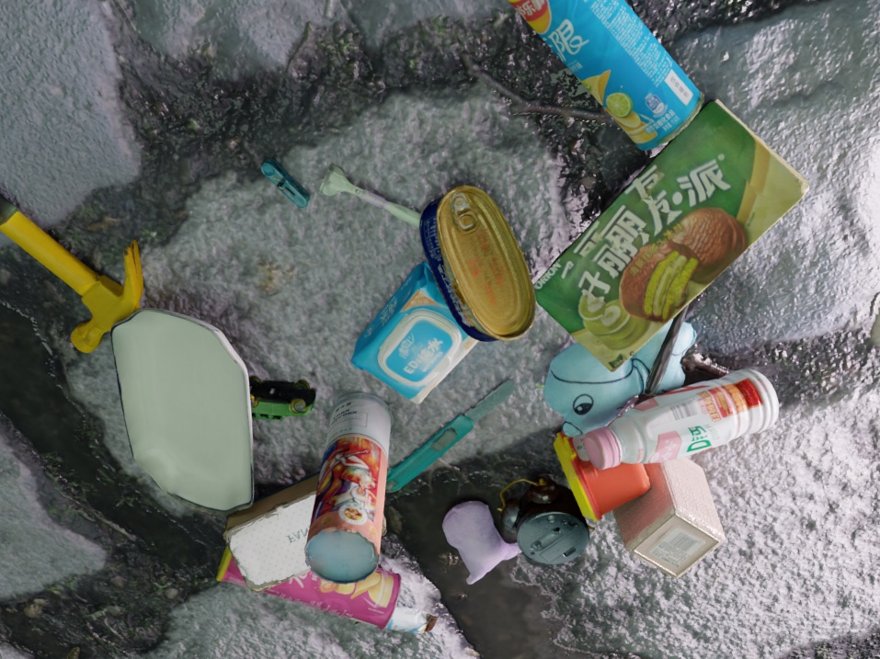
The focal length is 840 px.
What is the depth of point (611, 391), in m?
0.849
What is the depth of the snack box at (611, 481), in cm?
90.9
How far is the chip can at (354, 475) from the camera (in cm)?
84.4
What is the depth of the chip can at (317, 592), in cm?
101.3
